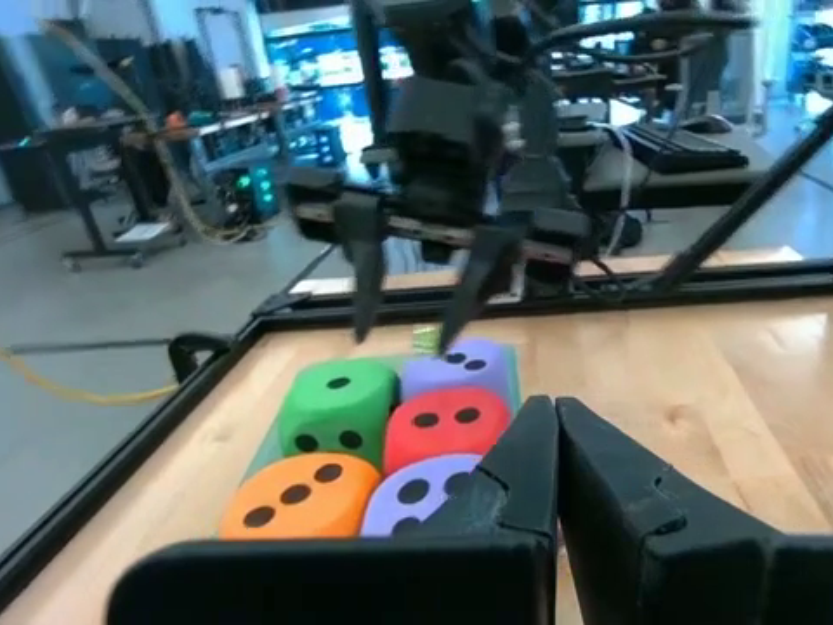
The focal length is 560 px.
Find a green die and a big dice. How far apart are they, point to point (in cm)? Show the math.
Green die: pixel (341, 398), depth ≈ 40.6 cm
Big dice: pixel (474, 365), depth ≈ 42.8 cm
Gap in the image plane ≈ 9.8 cm
Depth gap = 42.8 − 40.6 = 2.2 cm
Straight-line distance = √(gap in the image plane² + depth gap²) = √(9.8² + 2.2²) = 10.0 cm
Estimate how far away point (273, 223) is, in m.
4.686
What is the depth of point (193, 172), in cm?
452.4
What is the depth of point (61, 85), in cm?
426.7
